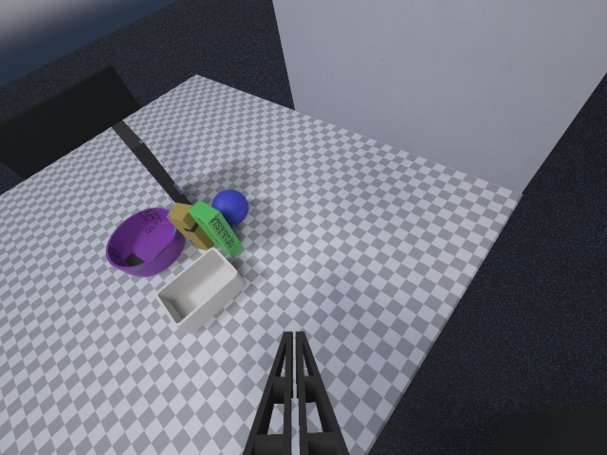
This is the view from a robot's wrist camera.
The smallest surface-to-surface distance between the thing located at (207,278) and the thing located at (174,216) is 2 centimetres.
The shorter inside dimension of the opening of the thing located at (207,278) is 4 centimetres.
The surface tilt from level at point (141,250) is 0°.
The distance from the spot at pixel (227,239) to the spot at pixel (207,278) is 5 centimetres.
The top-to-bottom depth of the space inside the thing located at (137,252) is 2 centimetres.
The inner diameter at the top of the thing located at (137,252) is 8 centimetres.
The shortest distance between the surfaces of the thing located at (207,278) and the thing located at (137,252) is 4 centimetres.
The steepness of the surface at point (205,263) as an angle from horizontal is 89°.
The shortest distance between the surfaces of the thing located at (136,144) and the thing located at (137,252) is 1 centimetre.
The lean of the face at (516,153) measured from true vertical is 0°.
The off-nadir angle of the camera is 36°.
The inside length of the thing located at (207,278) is 7 centimetres.
